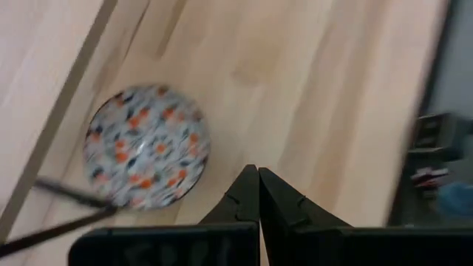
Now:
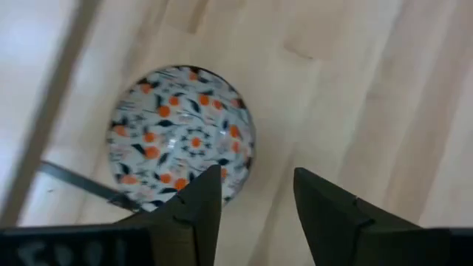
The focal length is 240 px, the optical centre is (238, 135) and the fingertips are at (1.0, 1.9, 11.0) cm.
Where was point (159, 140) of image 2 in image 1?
[128, 147]
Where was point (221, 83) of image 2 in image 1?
[183, 98]
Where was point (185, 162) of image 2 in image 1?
[151, 164]
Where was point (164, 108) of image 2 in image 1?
[134, 119]
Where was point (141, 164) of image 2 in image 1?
[112, 167]
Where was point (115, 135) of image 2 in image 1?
[90, 142]
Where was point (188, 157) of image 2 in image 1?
[154, 160]
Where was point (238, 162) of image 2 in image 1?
[196, 163]
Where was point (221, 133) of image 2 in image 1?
[182, 139]
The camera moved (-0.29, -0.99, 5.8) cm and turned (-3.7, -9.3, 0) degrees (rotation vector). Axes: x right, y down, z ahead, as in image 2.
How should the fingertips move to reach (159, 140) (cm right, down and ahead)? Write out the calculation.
Match in image 1: (128, 147)
Lens distortion: small
Without the rotation = (128, 147) rotated by (3.7, 9.3, 0) degrees = (172, 131)
Disparity in x = 172 - 159 = 13 px
Pixels from centre = 172 - 238 = -66 px
Depth = (focal length × move right - pixels from centre × move ahead) / disparity = (240 × (-0.29) - (-66) × 5.8) / 13 = (-69.6 - (-382.8)) / 13 = 313.2 / 13 = 24.1 cm
Right of the camera = (x - centre x) × depth / focal length = (159 - 238) × 24.1 / 240 = -7.9 cm
Down from the camera = (y - centre y) × depth / focal length = (140 - 135) × 24.1 / 240 = 0.5 cm
Offset = (right, down, depth) - fingertips = (-7.9, 0.5, 24.1) - (1.0, 1.9, 11.0) = (-8.9, -1.4, 13.1) cm
Between the fingers? no
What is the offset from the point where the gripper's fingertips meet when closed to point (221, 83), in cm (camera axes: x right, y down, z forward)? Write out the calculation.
Match in image 1: (183, 98)
Lens distortion: small
Without the rotation = (183, 98) rotated by (3.7, 9.3, 0) degrees = (222, 83)
Disparity in x = 222 - 221 = 1 px, too small to triangulate
Estimated depth ≈ 19.2 cm
Right of the camera = (x - centre x) × depth / focal length = (221 - 238) × 19.2 / 240 = -1.4 cm
Down from the camera = (y - centre y) × depth / focal length = (83 - 135) × 19.2 / 240 = -4.2 cm
Offset = (right, down, depth) - fingertips = (-1.4, -4.2, 19.2) - (1.0, 1.9, 11.0) = (-2.4, -6.1, 8.2) cm
Between the fingers? no
